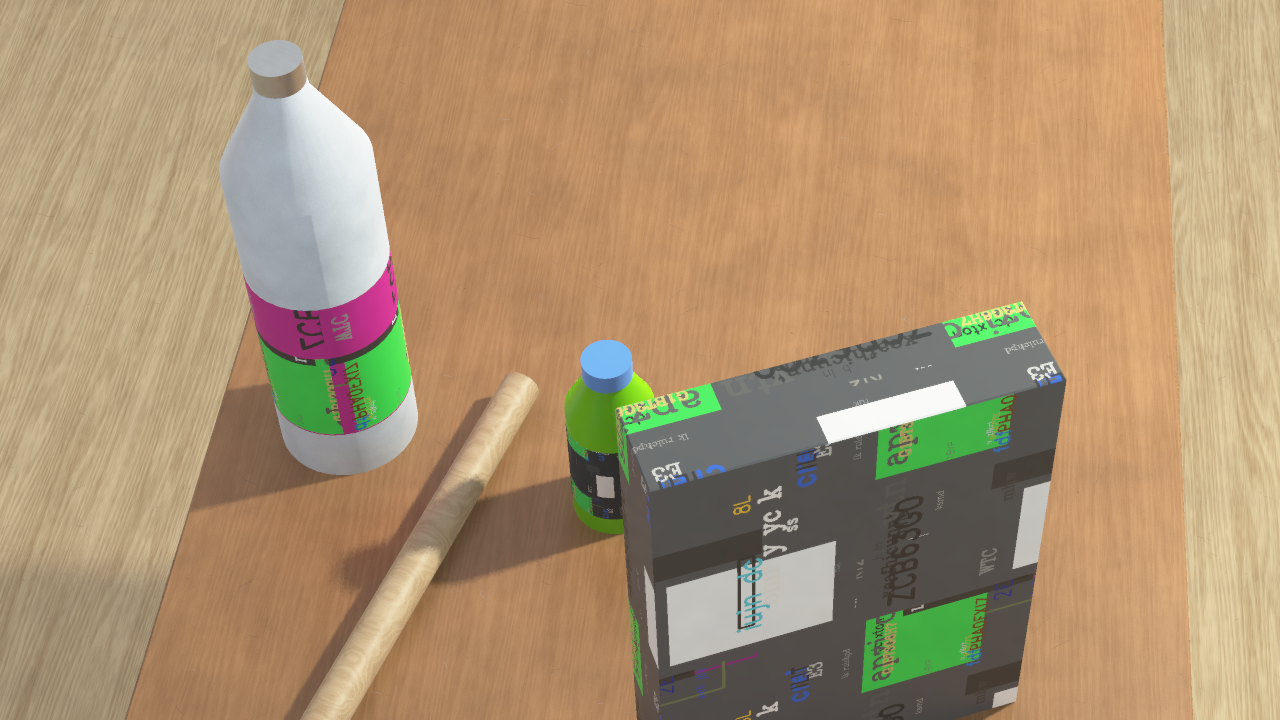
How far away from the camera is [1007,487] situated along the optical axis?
1.173 meters

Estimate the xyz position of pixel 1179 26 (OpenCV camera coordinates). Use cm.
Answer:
(72.8, -45.0, 312.9)

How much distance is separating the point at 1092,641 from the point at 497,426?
15.26 inches

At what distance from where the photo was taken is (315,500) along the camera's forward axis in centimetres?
145.3

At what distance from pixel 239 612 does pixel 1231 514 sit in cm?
149.7

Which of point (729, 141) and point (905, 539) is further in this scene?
point (729, 141)

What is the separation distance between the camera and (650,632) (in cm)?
119.3

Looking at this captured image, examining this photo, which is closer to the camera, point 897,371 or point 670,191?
point 897,371

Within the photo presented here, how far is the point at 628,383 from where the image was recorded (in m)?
1.347

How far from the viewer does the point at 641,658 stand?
1249 mm

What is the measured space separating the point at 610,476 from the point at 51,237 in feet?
5.703

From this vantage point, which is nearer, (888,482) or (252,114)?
(888,482)

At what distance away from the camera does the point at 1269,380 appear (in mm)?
2718

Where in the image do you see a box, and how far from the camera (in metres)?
(843,528), 1.156 metres

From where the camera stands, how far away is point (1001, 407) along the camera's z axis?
3.679 ft

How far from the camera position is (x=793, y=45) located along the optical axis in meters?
1.715

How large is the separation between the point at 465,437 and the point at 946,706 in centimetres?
36.1

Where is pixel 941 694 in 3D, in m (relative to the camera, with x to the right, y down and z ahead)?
(0.170, 0.188, 1.306)
